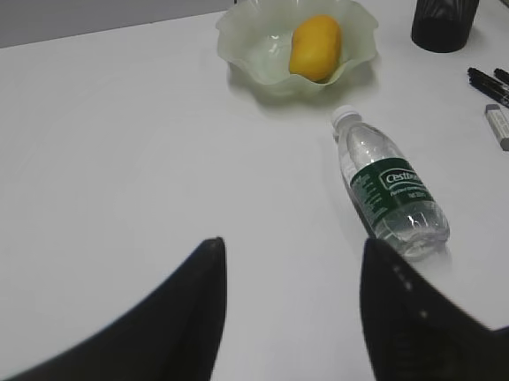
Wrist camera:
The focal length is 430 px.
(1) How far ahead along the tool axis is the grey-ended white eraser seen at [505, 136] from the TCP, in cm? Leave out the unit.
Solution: 34.3
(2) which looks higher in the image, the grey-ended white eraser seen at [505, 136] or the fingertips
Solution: the grey-ended white eraser seen at [505, 136]
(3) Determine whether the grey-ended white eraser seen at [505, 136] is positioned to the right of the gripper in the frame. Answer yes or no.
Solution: yes
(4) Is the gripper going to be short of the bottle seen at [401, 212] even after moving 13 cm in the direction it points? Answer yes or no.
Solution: yes
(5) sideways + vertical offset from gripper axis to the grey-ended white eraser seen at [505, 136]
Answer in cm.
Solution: right by 23.2; down by 7.4
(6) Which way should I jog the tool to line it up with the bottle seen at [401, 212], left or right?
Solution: right
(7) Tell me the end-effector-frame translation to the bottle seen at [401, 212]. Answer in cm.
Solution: right by 9.4; down by 9.9; forward by 21.9
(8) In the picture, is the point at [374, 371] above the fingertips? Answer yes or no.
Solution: no
